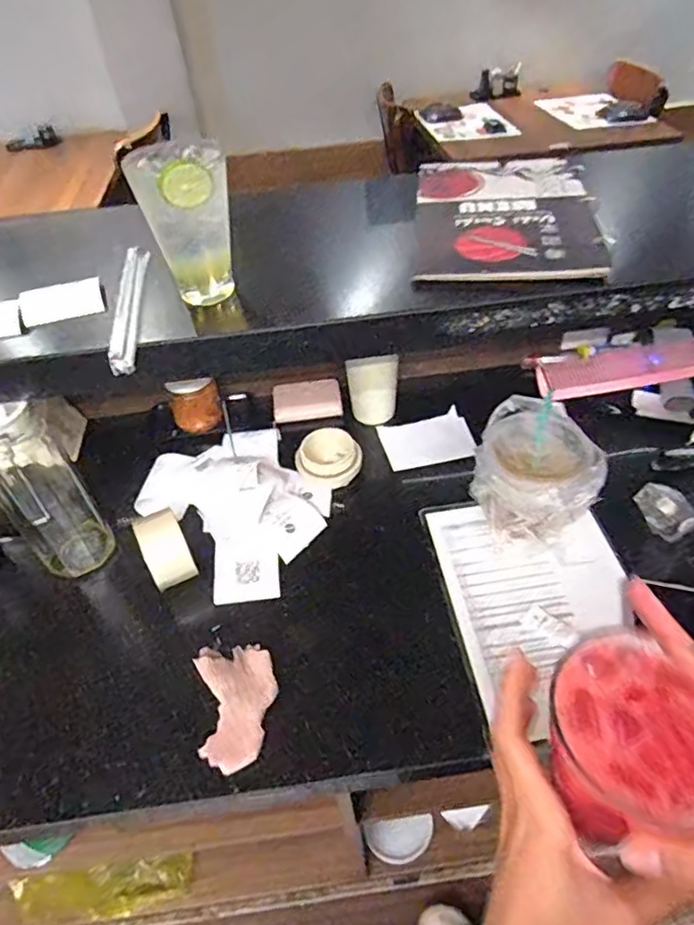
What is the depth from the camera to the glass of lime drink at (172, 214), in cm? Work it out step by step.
Edge pixels: (156, 143), (226, 301)
Real span across the line of sight ≈ 16.7 cm
Apparent span = √((226 − 156)² + (301 − 143)²) = 173 px
Focal length ≈ 580 px
Depth = focal length × real span ÷ apparent span = 580 × 16.7 ÷ 173 = 56.0 cm
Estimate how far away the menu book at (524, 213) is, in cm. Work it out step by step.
Edge pixels: (415, 223), (600, 224)
Real span across the line of sight ≈ 21.6 cm
Apparent span = √((600 − 415)² + (224 − 223)²) = 185 px
Depth = focal length × real span ÷ apparent span = 580 × 21.6 ÷ 185 = 67.7 cm
